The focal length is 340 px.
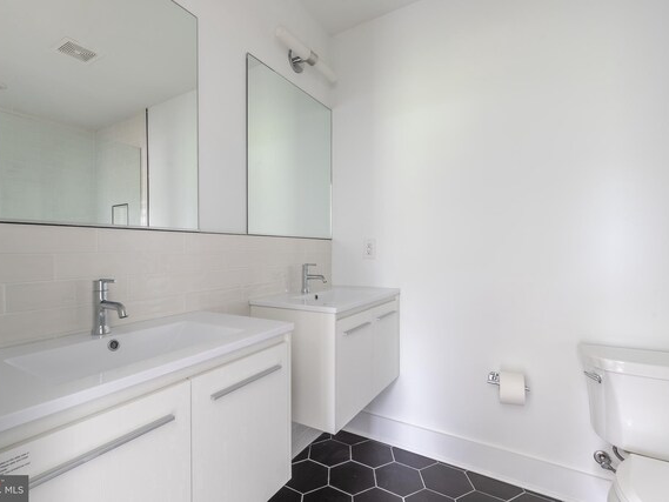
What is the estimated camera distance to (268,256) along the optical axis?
1.75m

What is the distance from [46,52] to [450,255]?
73.8 inches

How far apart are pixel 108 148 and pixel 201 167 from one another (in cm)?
36

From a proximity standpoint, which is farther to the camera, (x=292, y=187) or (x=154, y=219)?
(x=292, y=187)

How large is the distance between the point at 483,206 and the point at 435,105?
65cm

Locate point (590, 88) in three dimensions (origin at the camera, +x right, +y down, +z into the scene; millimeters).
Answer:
(1175, -748, 1590)

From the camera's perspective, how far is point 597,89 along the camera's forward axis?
1.57m

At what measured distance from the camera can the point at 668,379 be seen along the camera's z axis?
1.26m

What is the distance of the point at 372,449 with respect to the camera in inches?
78.1

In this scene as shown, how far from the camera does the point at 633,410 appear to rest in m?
1.30

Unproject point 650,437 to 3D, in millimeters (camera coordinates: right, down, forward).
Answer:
(1155, 685, 1274)

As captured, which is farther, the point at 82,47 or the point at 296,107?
the point at 296,107

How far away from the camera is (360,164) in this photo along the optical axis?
2.19 metres

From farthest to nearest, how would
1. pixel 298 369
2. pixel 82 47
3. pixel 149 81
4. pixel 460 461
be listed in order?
pixel 460 461 → pixel 298 369 → pixel 149 81 → pixel 82 47

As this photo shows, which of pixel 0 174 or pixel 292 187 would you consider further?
pixel 292 187

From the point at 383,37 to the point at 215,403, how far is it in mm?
2221

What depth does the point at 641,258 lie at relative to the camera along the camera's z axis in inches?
59.1

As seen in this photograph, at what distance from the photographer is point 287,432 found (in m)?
1.15

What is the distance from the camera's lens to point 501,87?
5.85ft

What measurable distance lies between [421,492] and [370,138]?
77.1 inches

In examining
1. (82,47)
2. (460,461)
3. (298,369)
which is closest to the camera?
(82,47)

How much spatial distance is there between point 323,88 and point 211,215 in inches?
52.2

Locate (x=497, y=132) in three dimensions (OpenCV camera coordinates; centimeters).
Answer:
(85, -62, 179)
